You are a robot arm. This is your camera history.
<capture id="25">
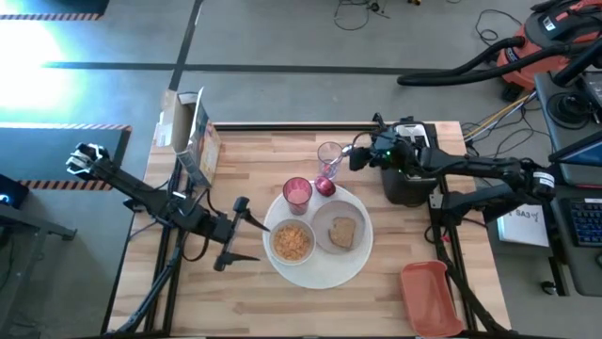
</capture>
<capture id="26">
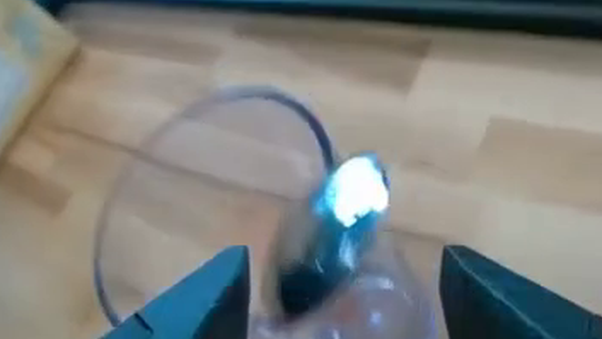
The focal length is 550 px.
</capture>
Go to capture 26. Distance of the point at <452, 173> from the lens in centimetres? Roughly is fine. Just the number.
30
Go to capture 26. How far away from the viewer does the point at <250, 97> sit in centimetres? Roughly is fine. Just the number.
40
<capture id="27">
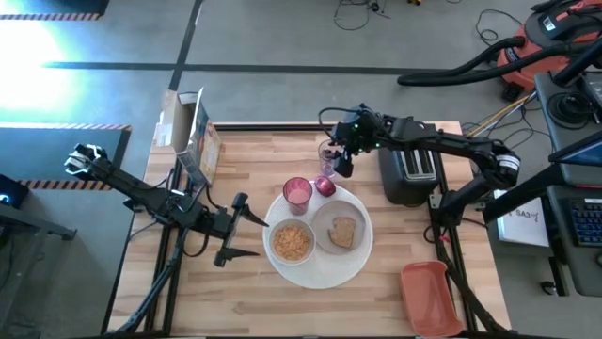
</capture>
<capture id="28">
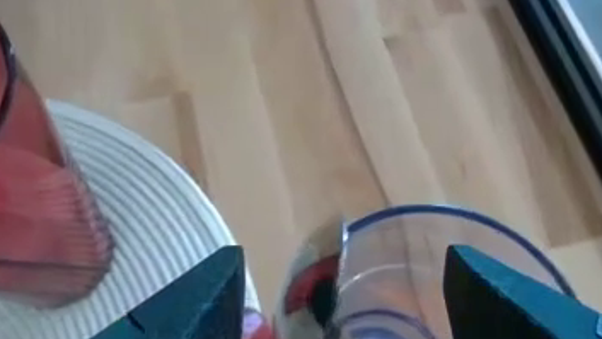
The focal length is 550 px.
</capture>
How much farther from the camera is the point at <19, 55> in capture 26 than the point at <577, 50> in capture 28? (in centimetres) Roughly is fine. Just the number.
16
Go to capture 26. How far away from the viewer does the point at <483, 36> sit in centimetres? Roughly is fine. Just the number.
33
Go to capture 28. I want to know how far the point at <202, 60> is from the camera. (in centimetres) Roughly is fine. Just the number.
36
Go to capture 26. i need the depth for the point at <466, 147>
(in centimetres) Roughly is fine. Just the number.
30
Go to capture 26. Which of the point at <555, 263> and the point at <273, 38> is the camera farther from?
point at <273, 38>
